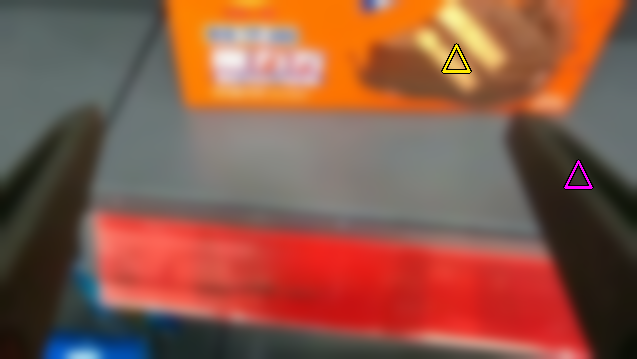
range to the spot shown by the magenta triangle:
0.10 m
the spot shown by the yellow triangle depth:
0.25 m
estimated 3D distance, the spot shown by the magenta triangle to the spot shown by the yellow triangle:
0.16 m
